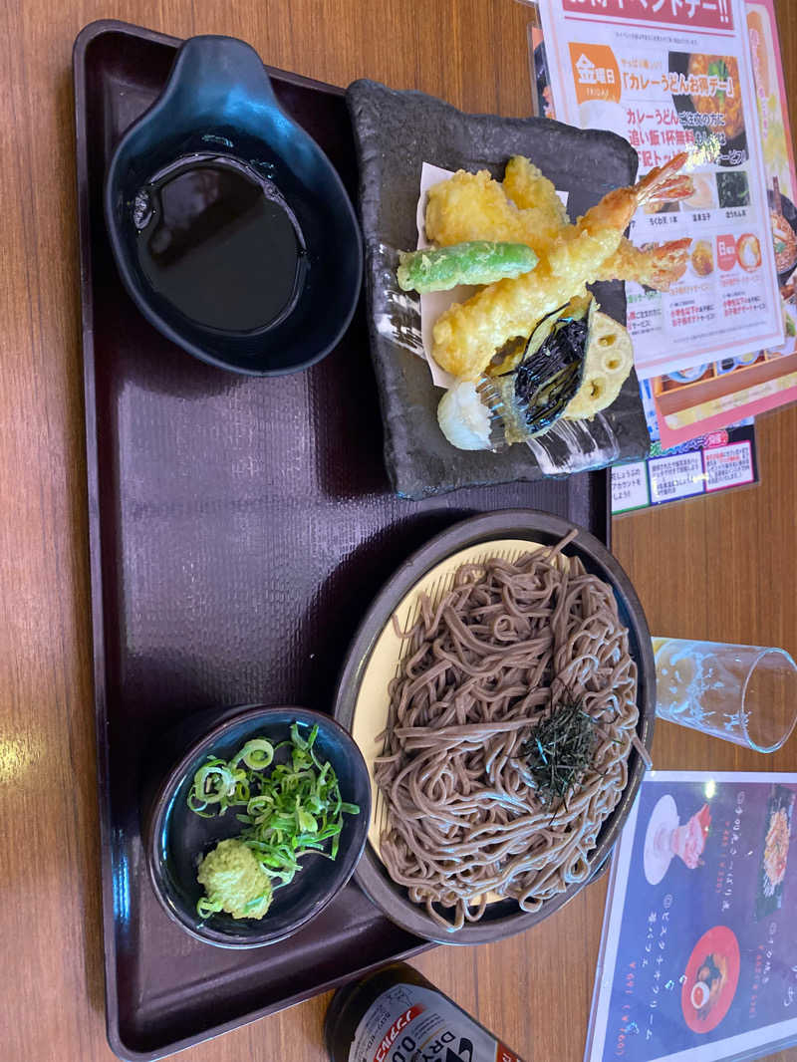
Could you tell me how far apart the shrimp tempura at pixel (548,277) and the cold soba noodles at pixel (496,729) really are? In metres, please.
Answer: 0.208 metres
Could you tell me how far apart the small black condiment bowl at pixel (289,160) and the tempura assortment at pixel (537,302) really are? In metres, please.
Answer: 0.127 metres
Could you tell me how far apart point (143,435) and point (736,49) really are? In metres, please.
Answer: 0.462 metres
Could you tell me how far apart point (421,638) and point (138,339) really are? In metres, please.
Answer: 0.183 metres
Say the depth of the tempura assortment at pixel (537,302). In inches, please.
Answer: The tempura assortment at pixel (537,302) sits about 20.5 inches away.
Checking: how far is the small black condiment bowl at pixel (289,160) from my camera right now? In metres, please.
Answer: That's 0.484 metres.
